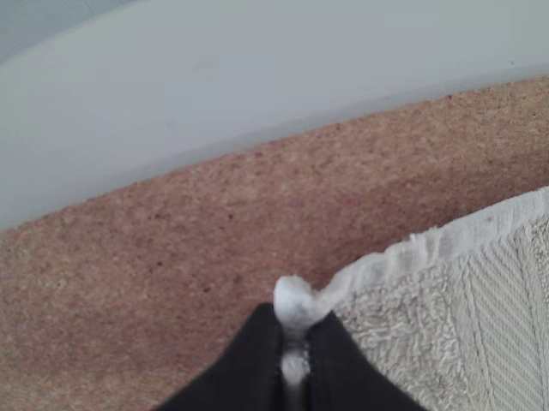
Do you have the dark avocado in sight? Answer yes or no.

No.

Find the towel and give the pixel. Don't guess: give "missing" if it isn't shown.

(x=412, y=335)

